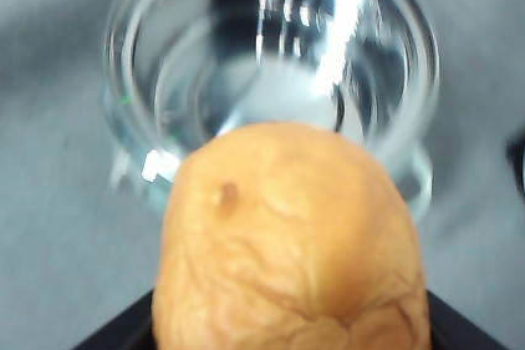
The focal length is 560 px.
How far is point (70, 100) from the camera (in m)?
0.517
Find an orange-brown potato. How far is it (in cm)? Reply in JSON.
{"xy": [294, 339], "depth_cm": 8.1}
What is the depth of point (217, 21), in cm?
48.4
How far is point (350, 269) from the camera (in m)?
0.085
